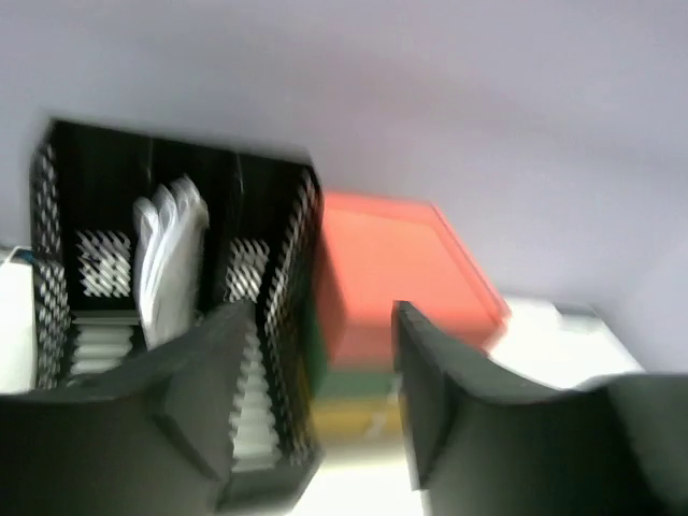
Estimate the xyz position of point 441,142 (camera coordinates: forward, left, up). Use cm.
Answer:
(63.0, -15.8, 17.9)

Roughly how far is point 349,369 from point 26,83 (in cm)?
49.2

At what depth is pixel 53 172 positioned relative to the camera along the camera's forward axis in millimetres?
381

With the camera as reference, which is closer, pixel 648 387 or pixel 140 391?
pixel 648 387

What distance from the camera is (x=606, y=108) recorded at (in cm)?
63.9

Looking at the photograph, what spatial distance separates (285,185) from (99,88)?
25.6 cm

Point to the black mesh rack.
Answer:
(75,172)

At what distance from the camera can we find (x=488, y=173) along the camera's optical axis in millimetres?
682

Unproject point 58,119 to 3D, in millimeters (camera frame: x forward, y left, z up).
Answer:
(371, 247, 126)

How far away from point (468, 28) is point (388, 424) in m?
0.51

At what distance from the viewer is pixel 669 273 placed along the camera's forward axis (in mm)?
842

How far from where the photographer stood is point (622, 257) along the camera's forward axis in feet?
2.89

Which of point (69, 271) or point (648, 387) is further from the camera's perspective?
point (69, 271)

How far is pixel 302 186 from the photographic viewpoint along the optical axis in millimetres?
468

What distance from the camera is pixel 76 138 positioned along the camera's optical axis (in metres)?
0.39

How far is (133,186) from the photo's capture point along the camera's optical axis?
0.44 meters

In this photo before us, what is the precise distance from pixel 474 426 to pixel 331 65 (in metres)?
0.54

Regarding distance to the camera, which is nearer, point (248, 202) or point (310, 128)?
point (248, 202)
